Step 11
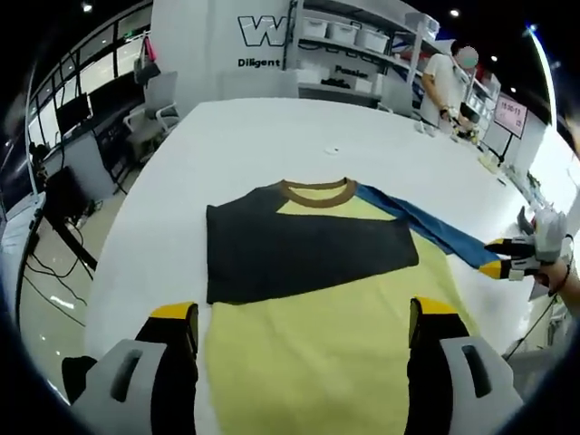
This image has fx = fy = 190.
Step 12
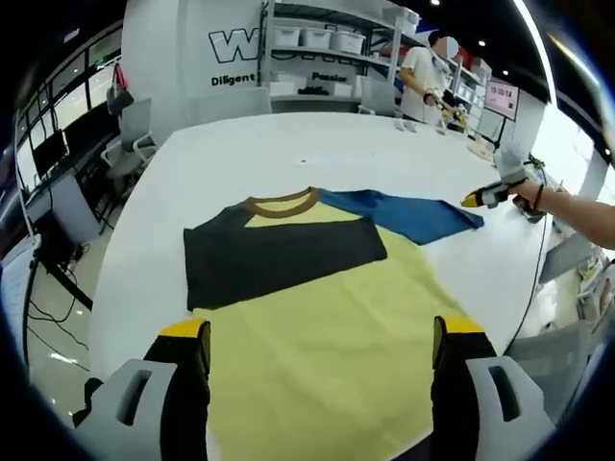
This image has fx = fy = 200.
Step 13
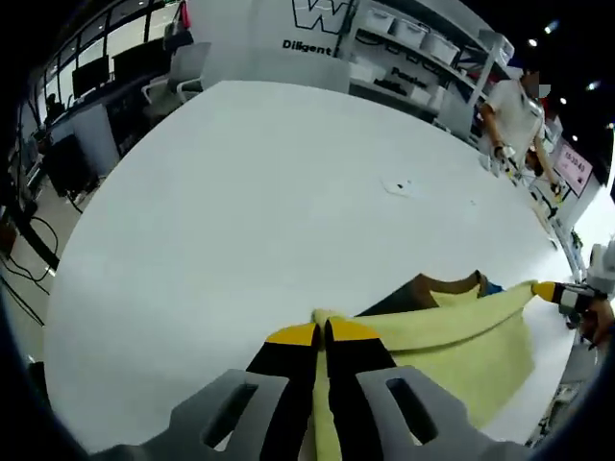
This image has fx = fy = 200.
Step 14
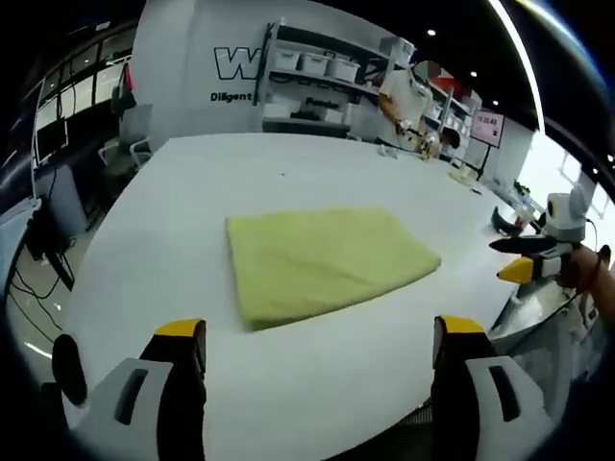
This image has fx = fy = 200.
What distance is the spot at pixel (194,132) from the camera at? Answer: ~88.4 centimeters
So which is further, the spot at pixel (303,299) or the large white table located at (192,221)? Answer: the large white table located at (192,221)
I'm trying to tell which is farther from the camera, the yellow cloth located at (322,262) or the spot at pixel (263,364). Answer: the yellow cloth located at (322,262)
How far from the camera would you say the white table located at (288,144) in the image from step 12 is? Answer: ~58.8 centimeters
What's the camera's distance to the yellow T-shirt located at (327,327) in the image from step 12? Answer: ~21.6 centimeters
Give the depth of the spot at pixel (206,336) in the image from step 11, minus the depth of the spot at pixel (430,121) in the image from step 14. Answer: -256.9 centimeters
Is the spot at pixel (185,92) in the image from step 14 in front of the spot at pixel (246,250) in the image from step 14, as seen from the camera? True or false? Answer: false
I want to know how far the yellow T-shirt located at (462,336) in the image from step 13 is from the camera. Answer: ~13.8 centimeters
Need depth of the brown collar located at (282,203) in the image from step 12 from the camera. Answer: ~36.4 centimeters
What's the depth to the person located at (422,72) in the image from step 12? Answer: ~96.5 centimeters
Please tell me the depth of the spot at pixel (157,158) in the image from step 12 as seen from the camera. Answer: ~52.0 centimeters
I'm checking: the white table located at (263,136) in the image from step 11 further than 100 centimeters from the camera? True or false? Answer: false
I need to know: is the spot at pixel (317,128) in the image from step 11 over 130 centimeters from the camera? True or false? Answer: false
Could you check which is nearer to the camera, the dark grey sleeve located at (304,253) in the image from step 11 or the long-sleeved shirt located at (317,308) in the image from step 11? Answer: the long-sleeved shirt
